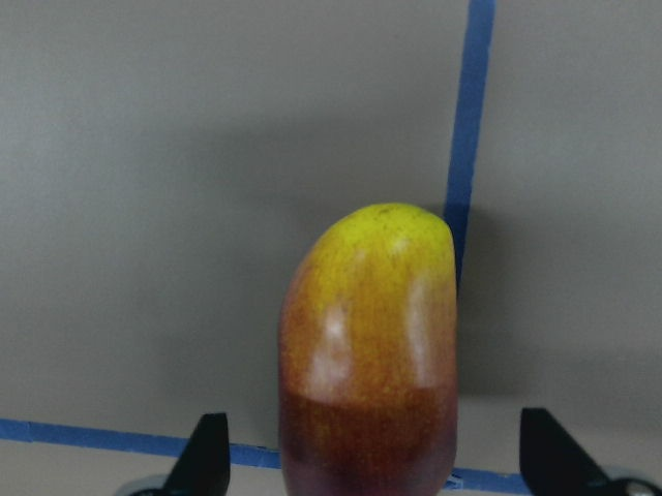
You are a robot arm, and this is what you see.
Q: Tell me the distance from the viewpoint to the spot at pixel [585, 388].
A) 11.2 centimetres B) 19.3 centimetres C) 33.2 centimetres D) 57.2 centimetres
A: B) 19.3 centimetres
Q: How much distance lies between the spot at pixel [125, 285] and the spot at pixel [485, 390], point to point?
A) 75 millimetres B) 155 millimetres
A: B) 155 millimetres
